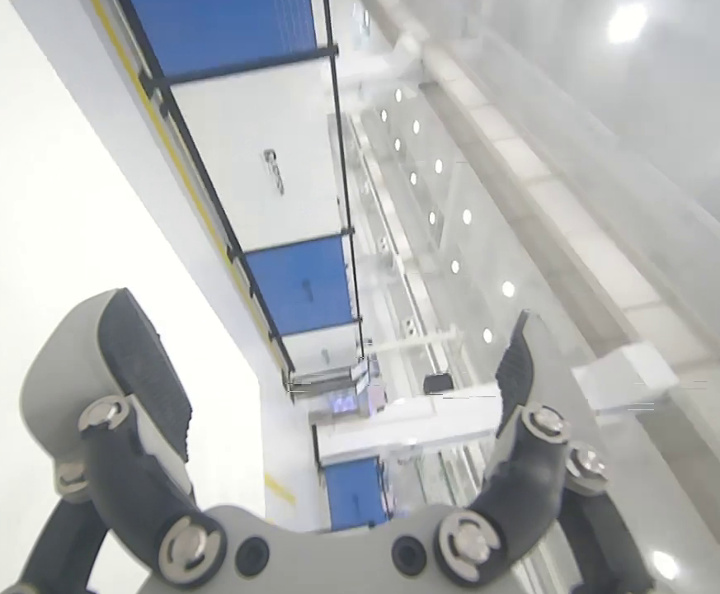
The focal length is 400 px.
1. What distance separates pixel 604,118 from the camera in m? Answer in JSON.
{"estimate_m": 4.43}
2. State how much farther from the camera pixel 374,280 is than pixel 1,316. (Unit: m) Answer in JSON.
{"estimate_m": 7.32}
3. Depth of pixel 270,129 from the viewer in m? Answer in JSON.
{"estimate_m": 2.03}
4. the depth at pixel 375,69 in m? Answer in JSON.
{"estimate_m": 7.22}
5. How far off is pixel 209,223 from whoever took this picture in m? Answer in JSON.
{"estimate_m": 2.34}
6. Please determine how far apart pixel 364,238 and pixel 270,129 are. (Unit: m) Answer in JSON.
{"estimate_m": 5.95}
